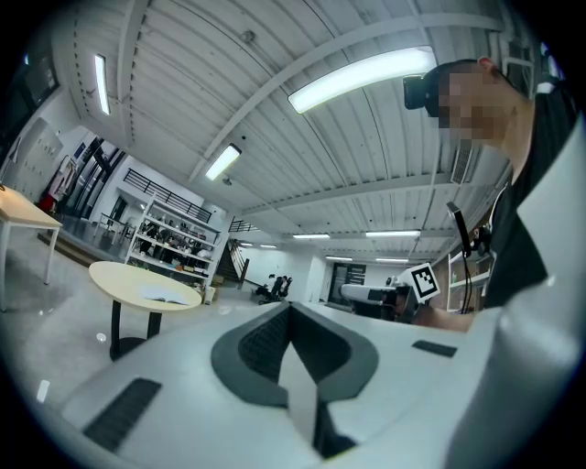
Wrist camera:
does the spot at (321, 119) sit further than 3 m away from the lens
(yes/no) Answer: No.
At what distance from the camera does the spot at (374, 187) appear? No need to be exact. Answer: The estimated depth of the spot at (374, 187) from the camera is 2.0 m.
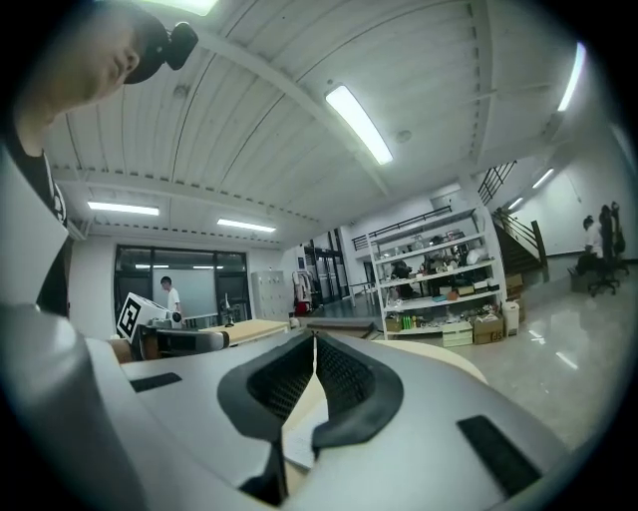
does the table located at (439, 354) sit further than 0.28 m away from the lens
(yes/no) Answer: Yes.
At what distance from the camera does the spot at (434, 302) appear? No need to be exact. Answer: The estimated depth of the spot at (434, 302) from the camera is 2.0 m.
